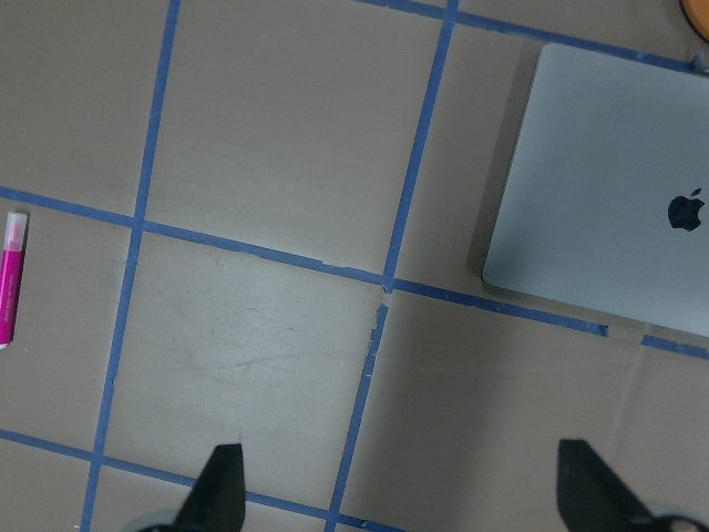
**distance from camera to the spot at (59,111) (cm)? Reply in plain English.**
Approximately 48 cm.

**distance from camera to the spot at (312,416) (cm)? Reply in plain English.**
Its depth is about 50 cm.

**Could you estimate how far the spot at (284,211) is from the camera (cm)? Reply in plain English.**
The depth is 48 cm.

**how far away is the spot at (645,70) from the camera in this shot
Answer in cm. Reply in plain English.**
Maybe 44 cm.

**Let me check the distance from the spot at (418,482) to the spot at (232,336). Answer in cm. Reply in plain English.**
Looks like 23 cm.

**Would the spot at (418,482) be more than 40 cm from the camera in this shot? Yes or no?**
Yes

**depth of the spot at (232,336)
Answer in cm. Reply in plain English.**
It's 49 cm away.

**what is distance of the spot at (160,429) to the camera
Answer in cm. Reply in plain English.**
Approximately 51 cm.

